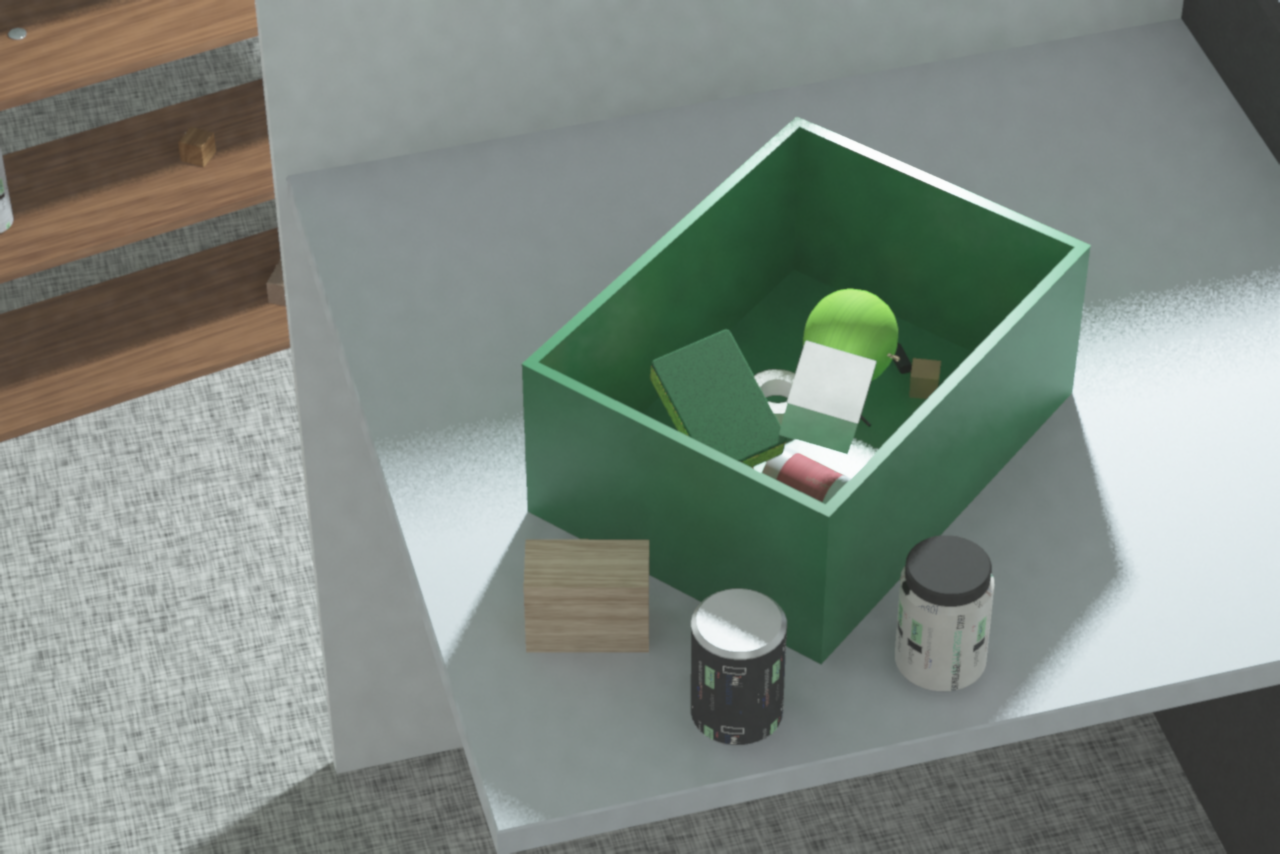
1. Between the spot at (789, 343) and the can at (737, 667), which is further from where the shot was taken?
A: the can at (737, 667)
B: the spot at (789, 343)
B
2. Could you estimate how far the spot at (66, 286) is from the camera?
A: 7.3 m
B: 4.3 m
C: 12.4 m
B
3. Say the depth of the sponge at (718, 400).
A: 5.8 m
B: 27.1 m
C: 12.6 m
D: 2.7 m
D
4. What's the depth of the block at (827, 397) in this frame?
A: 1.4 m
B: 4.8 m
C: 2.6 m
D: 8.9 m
C
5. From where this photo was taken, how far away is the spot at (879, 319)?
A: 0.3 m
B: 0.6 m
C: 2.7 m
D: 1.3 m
C
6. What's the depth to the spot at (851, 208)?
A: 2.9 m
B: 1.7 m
A
